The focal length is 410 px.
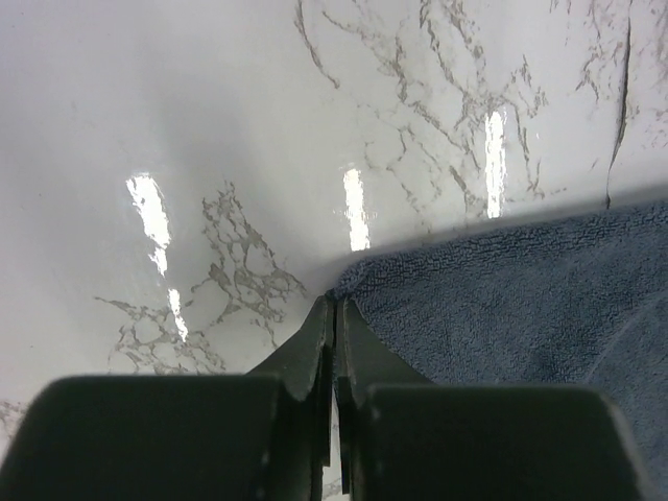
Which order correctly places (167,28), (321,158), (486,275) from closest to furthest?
(167,28) < (321,158) < (486,275)

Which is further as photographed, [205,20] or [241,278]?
[241,278]

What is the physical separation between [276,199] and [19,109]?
2.88 inches

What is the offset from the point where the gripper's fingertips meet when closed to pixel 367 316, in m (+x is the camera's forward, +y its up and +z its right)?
(0.003, -0.005, 0.012)

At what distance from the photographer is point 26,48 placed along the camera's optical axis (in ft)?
0.343

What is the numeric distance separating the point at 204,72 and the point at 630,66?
0.499 ft

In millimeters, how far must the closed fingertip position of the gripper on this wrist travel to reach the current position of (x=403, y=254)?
31

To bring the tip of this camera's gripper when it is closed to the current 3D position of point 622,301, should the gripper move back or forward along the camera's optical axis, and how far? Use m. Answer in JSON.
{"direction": "forward", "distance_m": 0.025}

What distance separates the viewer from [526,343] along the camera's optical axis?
17.0 cm

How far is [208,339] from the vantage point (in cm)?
14.6

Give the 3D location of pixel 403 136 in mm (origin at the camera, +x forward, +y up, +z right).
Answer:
(138, 39, 21)

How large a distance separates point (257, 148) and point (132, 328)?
0.242 ft

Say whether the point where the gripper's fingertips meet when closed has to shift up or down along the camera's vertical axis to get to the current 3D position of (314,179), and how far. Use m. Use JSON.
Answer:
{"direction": "up", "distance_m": 0.043}

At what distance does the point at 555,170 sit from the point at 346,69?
9.2 centimetres

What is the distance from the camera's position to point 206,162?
12.5 cm

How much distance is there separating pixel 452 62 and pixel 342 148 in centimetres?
4.6

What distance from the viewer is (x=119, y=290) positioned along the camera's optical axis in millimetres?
132

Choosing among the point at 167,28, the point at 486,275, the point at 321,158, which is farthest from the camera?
the point at 486,275

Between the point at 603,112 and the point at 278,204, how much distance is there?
0.128 m

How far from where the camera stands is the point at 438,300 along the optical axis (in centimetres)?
15.7

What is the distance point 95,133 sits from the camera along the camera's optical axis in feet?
0.377

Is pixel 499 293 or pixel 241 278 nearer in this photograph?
pixel 241 278

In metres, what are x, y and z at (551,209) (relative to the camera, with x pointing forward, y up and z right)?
(0.164, 0.017, 0.085)

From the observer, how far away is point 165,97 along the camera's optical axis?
116 millimetres

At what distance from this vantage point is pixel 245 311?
0.146 meters

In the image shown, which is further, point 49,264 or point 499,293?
point 499,293

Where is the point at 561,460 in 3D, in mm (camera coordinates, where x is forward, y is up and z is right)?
(30, -15, 16)
